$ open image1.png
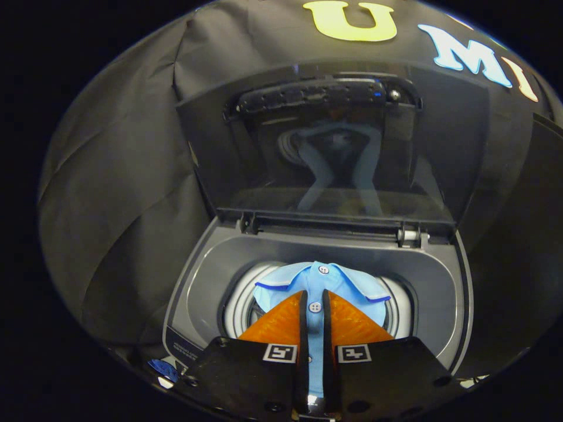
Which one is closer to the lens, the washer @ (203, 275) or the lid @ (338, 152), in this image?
It looks like the lid is nearer.
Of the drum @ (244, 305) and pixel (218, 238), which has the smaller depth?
the drum @ (244, 305)
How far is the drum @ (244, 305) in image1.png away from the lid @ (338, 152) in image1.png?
I get 256 millimetres.
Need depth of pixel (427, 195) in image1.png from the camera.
Maybe 163 millimetres.
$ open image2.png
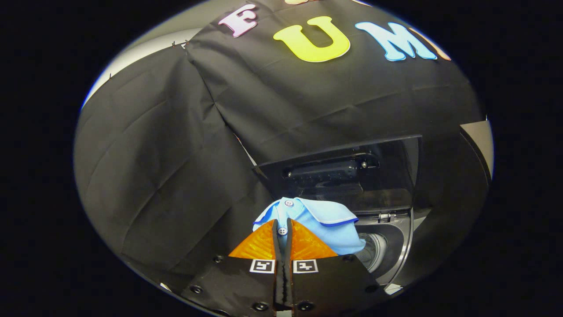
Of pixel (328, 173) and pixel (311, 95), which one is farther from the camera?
Pixel (311, 95), it's more distant.
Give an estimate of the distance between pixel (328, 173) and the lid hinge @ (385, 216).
That's roughly 187 millimetres.
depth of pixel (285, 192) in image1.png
About 243 millimetres.
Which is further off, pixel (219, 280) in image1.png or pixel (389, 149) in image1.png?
I think pixel (219, 280) in image1.png.
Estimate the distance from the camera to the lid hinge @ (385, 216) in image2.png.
Looks like 252 millimetres.
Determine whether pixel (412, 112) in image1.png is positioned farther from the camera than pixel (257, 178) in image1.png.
No.
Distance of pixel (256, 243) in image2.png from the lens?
Estimated at 93 millimetres.
